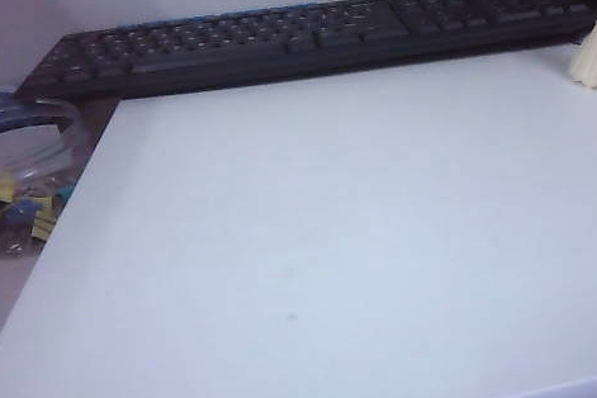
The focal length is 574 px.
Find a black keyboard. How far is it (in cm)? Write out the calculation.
Location: (307, 35)
Opposite edges: (28, 75), (585, 5)
Apparent size = √((585 − 28)² + (75 − 5)²) = 561 px
True size ≈ 42.7 cm
Depth = focal length × true size / apparent size = 574 × 42.7 / 561 = 43.7 cm
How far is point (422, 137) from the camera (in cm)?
35.7
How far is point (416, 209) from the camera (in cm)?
29.4
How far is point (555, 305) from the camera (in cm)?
23.4
